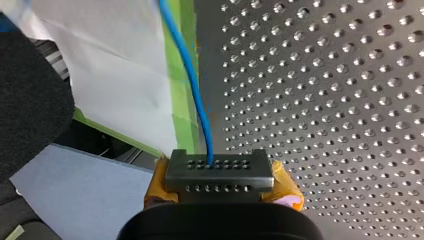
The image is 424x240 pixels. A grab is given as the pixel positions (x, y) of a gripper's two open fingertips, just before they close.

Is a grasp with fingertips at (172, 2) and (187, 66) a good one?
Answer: Yes

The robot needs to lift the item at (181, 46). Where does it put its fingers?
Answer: [[179, 22], [206, 102]]

